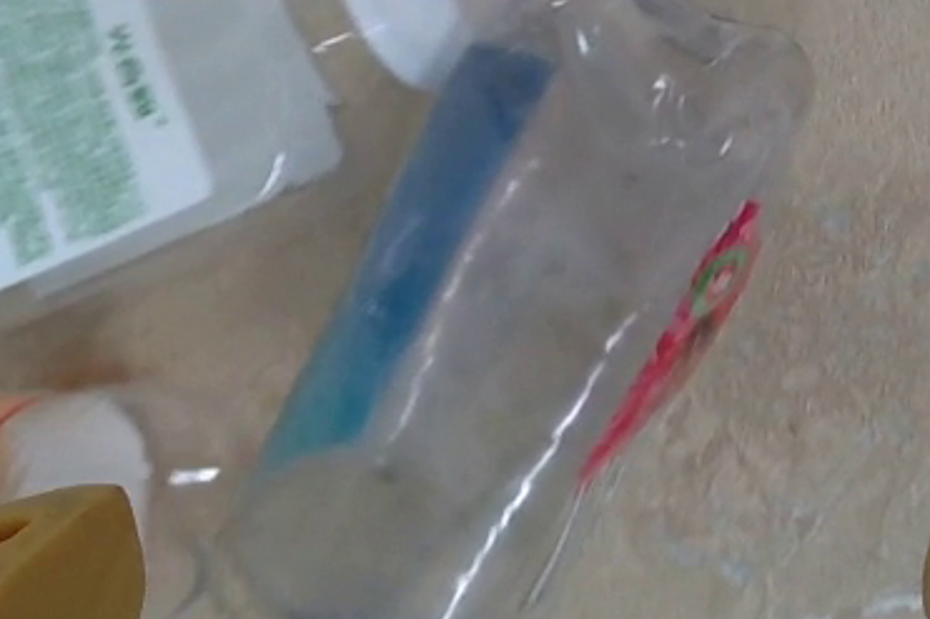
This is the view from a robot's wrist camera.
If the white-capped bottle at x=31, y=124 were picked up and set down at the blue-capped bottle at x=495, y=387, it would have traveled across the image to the right.
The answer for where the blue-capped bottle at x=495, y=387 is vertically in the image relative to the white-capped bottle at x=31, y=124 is down.
